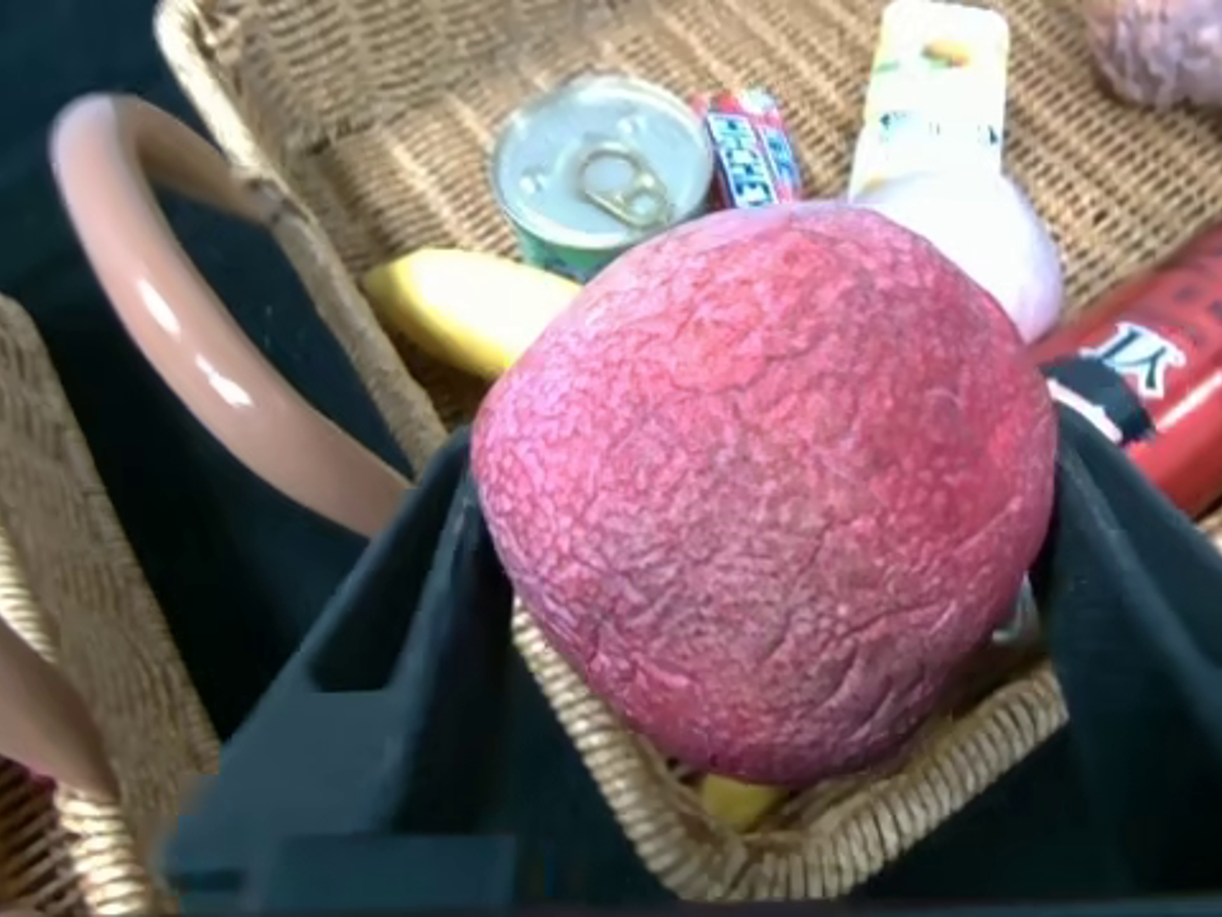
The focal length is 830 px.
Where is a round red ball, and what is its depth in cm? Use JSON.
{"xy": [770, 485], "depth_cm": 8.0}
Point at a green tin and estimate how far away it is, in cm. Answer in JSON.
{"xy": [602, 169], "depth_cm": 23.1}
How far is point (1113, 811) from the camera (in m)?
0.086
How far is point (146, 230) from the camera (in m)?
0.130
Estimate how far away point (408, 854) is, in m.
0.062
